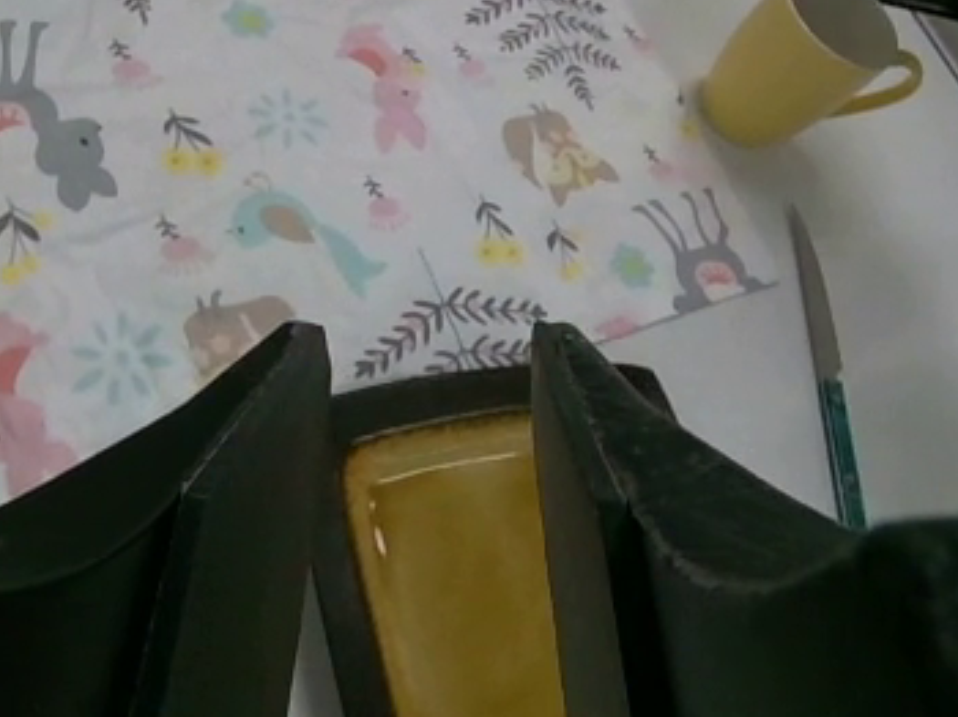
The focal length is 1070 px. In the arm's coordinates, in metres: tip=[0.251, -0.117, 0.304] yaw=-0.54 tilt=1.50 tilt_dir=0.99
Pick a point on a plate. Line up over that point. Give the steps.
Plate: pixel (452, 647)
Going straight down, the gripper lands at: (109, 704)
Gap right in the picture ≈ 0.122 m
Gap up in the picture ≈ 0.026 m
Picture right, in the arm's axes = (cos(yaw), sin(yaw)) = (cos(-0.54), sin(-0.54)) = (0.858, -0.514)
Picture up, in the arm's axes = (-sin(yaw), cos(yaw)) = (0.514, 0.858)
Move = gap right × picture right + gap up × picture up = 0.122 × (0.858, -0.514) + 0.026 × (0.514, 0.858) = (0.118, -0.040) m
New position = tip + move = (0.251, -0.117) + (0.118, -0.040) = (0.369, -0.157) m
Distance to move = √(0.118² + (-0.040)²) = 0.125 m
Lined up before the move (within 0.02 m)? 0.125 ≥ 0.02, so no
